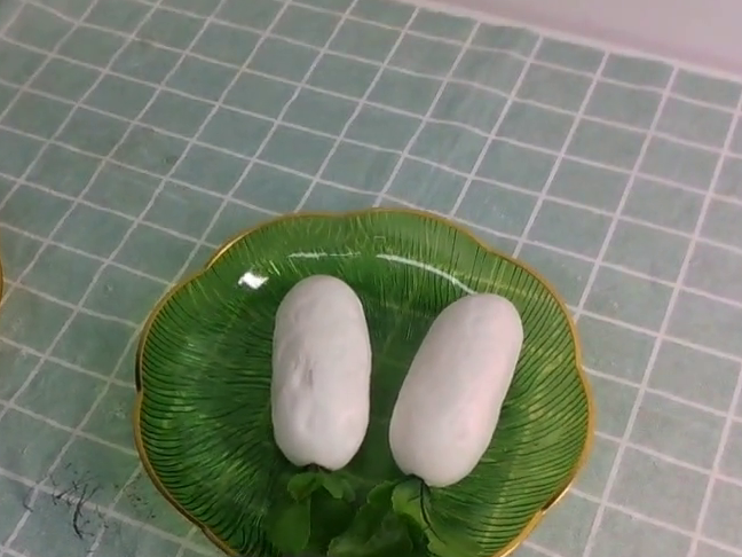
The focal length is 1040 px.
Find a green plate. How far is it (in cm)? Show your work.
Pixel: (404, 532)
Opposite edges: (139, 398), (590, 398)
Apparent size = 590 - 139 = 451 px
Actual size ≈ 24.5 cm
Distance from the camera = focal length × actual size / apparent size = 1040 × 24.5 / 451 = 56.5 cm
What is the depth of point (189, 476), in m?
0.576
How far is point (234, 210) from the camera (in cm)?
69.9
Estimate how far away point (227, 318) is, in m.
0.631
